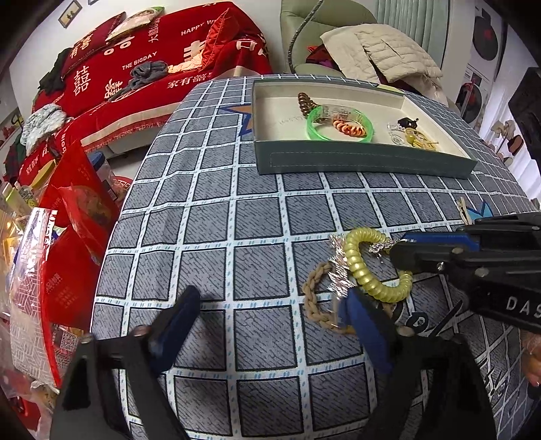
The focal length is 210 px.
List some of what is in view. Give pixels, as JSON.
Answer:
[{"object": "green chair", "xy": [328, 12]}]

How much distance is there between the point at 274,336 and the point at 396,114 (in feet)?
1.266

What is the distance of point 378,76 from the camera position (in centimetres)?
52.2

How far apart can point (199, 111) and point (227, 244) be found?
9.86 inches

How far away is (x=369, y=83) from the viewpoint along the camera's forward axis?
39.2cm

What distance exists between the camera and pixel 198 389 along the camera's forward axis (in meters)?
0.088

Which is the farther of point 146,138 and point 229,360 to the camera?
point 146,138

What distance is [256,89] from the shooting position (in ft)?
0.908

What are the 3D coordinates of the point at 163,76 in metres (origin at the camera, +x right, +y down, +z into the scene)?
(-0.652, -0.923, 0.857)

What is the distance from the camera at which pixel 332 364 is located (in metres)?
0.096

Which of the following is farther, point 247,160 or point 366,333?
point 247,160

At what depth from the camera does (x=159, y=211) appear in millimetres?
160

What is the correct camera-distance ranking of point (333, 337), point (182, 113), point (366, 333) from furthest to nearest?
point (182, 113), point (333, 337), point (366, 333)

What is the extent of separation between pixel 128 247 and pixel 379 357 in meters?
0.183

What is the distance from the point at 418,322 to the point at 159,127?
47.85 inches

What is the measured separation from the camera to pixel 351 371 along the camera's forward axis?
0.093 metres

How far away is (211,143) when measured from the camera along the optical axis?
0.711 feet

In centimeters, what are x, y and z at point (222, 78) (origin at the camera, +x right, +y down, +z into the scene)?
(-21.7, -66.7, 71.1)
